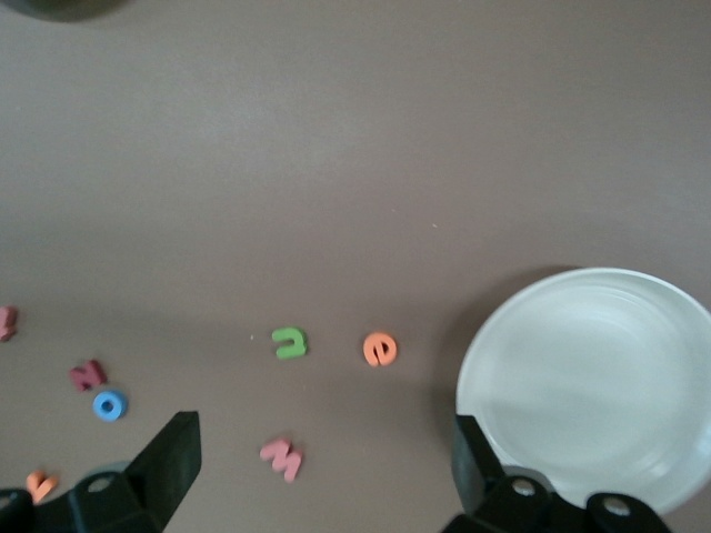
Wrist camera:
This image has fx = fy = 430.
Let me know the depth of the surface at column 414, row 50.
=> Roughly 0.315 m.
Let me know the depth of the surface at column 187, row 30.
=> Roughly 0.326 m.
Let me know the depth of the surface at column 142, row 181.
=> Roughly 0.342 m.
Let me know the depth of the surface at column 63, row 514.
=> Roughly 0.100 m.
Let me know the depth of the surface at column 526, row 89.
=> Roughly 0.312 m.
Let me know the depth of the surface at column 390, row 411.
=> Roughly 0.349 m.
